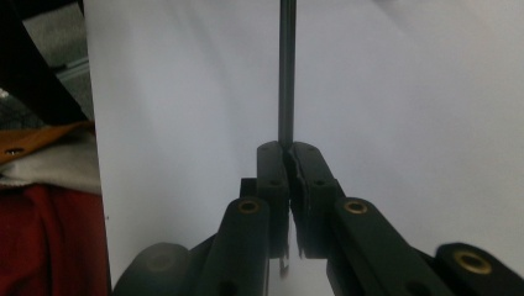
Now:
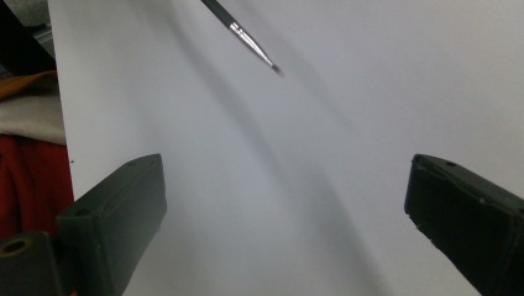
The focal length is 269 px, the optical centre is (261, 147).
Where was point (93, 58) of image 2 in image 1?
[130, 116]
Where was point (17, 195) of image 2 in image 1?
[48, 246]
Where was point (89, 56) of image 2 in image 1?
[127, 114]
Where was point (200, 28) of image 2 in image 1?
[231, 90]
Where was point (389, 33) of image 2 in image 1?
[407, 98]
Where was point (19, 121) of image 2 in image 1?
[52, 171]
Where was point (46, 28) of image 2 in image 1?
[66, 68]
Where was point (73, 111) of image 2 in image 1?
[111, 167]
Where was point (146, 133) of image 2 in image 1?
[180, 190]
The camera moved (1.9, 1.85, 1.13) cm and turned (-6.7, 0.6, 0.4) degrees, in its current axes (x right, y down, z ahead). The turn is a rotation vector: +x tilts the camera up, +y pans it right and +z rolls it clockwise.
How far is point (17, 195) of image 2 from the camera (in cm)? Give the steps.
Same point in image 1: (48, 246)
Lens distortion: small
Without the rotation = (48, 246) rotated by (6.7, -0.6, -0.4) degrees = (52, 214)
Shift in x = 52 - 17 = 35 px
Pixels from centre = 52 - 261 = -209 px
Depth = (focal length · move right - pixels from centre · move ahead) / shift = (269 · 1.9 - (-209) · 1.13) / 35 = (511.1 - (-236.17)) / 35 = 747.27 / 35 = 21.4 cm
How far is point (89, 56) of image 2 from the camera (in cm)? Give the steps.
Same point in image 1: (127, 114)
Lens distortion: small
Without the rotation = (127, 114) rotated by (6.7, -0.6, -0.4) degrees = (120, 82)
Shift in x = 120 - 89 = 31 px
Pixels from centre = 120 - 261 = -141 px
Depth = (focal length · move right - pixels from centre · move ahead) / shift = (269 · 1.9 - (-141) · 1.13) / 31 = (511.1 - (-159.33)) / 31 = 670.43 / 31 = 21.6 cm
